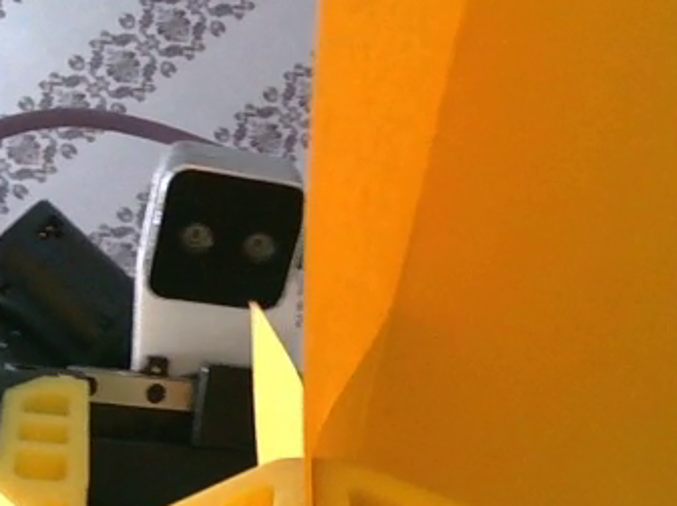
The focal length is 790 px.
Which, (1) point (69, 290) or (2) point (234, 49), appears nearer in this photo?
(1) point (69, 290)

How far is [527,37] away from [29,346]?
202mm

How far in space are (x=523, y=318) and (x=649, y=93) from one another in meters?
0.060

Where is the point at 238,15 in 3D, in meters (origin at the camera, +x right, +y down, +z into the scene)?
(-0.094, -0.222, 0.721)

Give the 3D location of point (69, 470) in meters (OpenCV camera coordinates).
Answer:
(-0.058, 0.047, 0.170)

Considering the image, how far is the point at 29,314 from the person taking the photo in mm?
279

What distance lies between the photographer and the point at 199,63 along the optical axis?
72.7 cm

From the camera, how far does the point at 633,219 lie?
18.1cm

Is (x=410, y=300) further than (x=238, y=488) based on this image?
Yes

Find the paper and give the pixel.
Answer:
(647, 115)

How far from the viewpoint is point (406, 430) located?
182 mm

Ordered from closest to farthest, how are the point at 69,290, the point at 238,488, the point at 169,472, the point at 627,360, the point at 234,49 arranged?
the point at 238,488 < the point at 627,360 < the point at 169,472 < the point at 69,290 < the point at 234,49

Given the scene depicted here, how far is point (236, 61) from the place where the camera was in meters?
0.730

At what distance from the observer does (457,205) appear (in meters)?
0.182

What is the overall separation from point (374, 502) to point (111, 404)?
0.161 metres

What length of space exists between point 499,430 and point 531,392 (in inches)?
0.44

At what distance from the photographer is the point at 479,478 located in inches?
7.16

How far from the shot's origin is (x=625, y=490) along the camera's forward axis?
17.9cm
